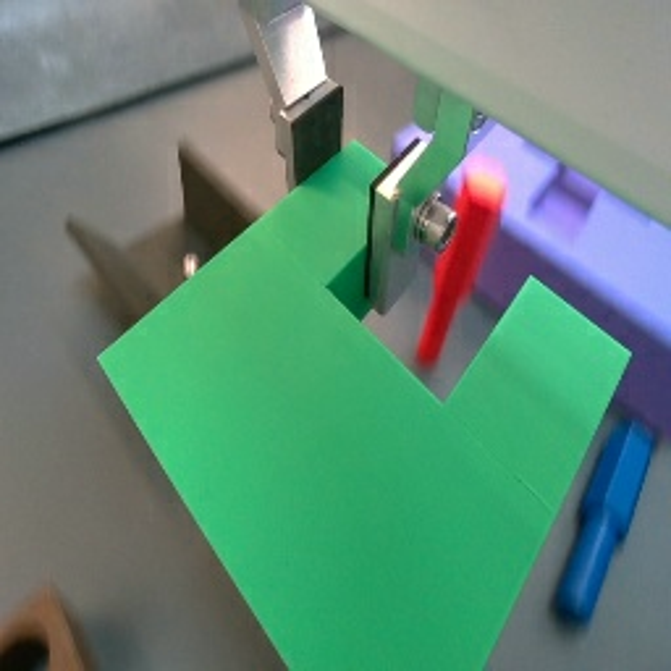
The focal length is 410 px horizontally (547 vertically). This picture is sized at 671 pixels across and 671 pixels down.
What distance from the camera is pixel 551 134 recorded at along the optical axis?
6.4 cm

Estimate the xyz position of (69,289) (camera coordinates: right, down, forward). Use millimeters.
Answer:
(-168, -22, 264)

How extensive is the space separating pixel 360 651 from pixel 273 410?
48 mm

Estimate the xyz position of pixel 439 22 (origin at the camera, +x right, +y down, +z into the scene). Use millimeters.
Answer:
(19, -40, 69)

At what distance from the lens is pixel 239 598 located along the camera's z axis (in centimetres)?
18.4

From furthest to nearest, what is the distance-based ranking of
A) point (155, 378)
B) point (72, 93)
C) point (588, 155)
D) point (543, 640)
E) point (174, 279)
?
point (72, 93)
point (174, 279)
point (543, 640)
point (155, 378)
point (588, 155)

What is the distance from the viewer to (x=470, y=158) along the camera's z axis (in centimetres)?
30.5

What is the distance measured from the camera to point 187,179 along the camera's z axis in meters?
0.282

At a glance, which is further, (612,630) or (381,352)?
(612,630)

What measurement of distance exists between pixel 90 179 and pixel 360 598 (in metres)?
0.335

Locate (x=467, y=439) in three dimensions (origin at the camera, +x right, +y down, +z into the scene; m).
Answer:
(0.036, 0.020, 0.106)

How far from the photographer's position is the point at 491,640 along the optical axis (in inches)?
3.39

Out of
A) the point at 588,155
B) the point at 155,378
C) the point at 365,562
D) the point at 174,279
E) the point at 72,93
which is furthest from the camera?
the point at 72,93

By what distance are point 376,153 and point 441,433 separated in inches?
13.00

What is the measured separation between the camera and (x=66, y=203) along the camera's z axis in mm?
307

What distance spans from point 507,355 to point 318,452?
2.30 inches

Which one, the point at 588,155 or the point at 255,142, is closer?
the point at 588,155

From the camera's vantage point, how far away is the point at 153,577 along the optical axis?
0.601 feet

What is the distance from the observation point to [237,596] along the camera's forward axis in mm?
184

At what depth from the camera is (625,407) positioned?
0.261 m

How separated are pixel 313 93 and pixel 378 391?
0.266 feet

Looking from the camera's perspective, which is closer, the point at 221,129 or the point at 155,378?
the point at 155,378

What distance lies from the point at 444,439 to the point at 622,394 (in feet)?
0.724
